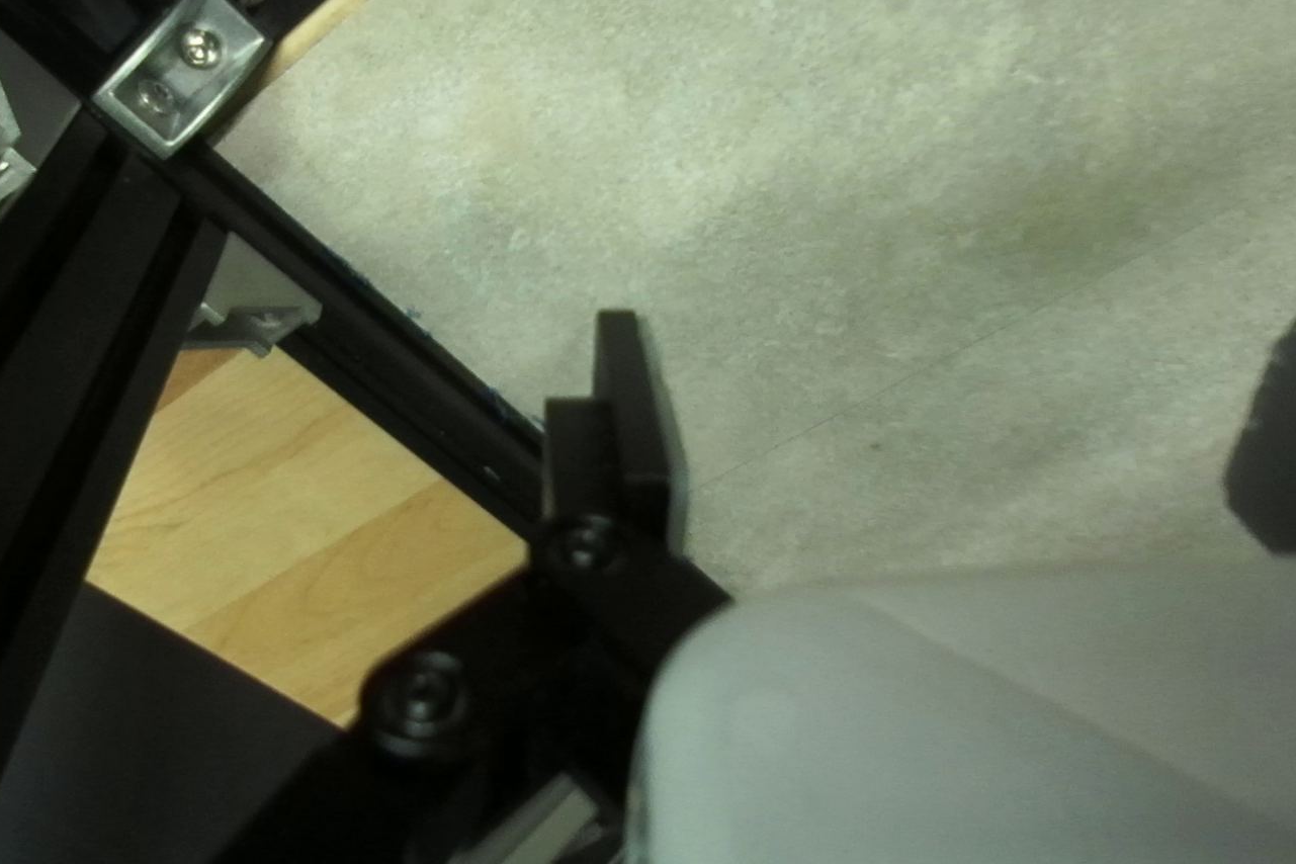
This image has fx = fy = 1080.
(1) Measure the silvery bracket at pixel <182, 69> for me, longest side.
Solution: About 3.4 centimeters
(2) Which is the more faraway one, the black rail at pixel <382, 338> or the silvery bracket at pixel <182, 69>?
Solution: The black rail
